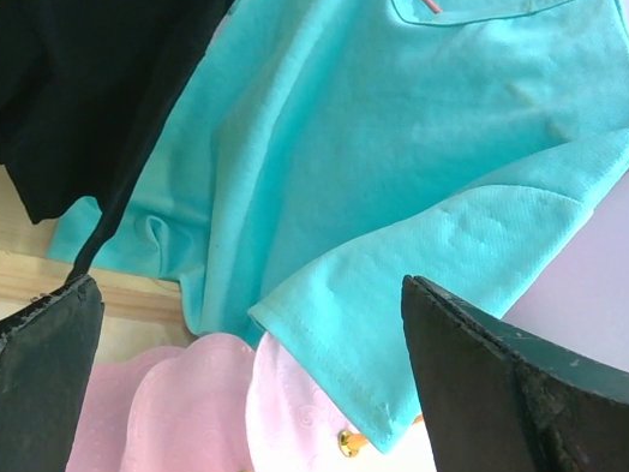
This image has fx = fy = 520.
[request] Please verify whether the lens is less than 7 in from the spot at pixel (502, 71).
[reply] no
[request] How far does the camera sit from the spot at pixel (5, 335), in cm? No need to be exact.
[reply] About 9 cm from the camera.
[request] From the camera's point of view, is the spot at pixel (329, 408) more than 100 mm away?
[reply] yes
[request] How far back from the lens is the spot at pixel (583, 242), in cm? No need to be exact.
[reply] Around 95 cm.
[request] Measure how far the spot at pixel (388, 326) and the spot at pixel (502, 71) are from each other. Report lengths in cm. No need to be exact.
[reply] Roughly 14 cm.
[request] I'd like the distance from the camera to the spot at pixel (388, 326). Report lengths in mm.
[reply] Somewhere near 259 mm.
